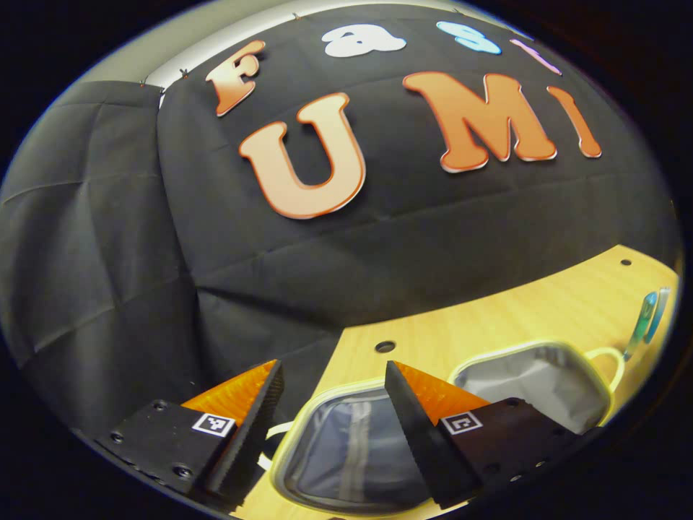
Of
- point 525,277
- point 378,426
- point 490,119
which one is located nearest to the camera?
point 378,426

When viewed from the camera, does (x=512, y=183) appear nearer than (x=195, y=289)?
Yes

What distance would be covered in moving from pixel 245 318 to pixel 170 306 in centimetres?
26.1

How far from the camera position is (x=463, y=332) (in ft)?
1.691

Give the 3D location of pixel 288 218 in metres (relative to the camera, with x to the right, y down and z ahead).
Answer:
(-0.158, -0.130, 0.608)

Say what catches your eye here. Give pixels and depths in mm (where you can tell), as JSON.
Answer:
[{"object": "bench", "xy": [521, 310], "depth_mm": 480}, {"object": "open suitcase", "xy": [539, 375]}]

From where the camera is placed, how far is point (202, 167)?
0.578m

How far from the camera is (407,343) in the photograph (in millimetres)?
552

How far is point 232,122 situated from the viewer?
527mm

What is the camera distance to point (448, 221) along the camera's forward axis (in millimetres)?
540

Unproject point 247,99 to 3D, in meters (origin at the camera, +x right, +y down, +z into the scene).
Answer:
(-0.288, -0.560, 0.492)

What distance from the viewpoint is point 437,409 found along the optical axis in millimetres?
78

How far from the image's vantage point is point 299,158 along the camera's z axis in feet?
1.758

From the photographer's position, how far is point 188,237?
655 millimetres

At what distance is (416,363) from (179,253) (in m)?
0.821

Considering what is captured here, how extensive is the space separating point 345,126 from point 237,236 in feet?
1.529

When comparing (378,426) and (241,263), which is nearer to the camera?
(378,426)

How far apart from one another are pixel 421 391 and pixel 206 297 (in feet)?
2.574
